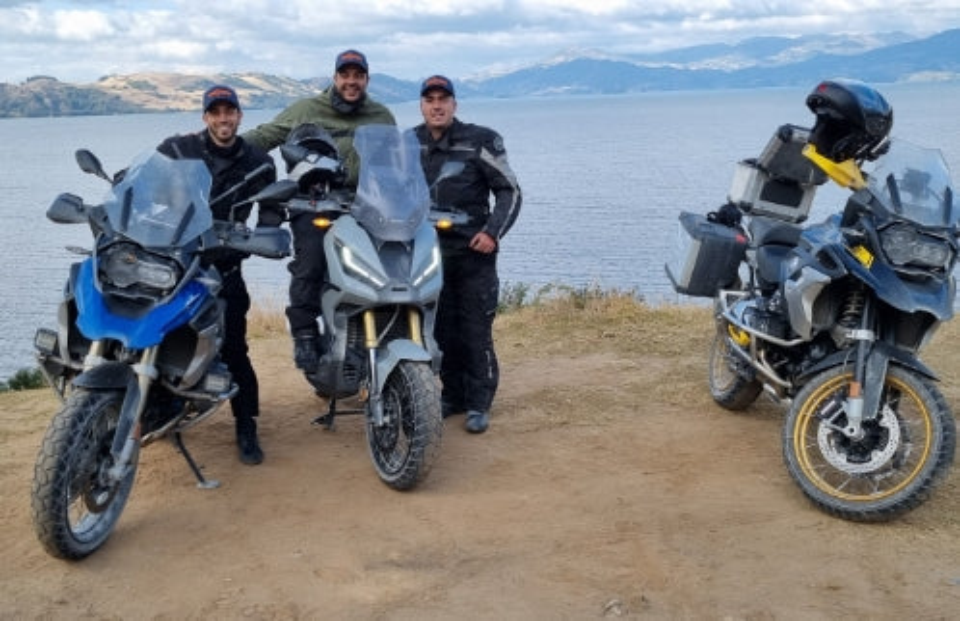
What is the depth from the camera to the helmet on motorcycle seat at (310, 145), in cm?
585.5
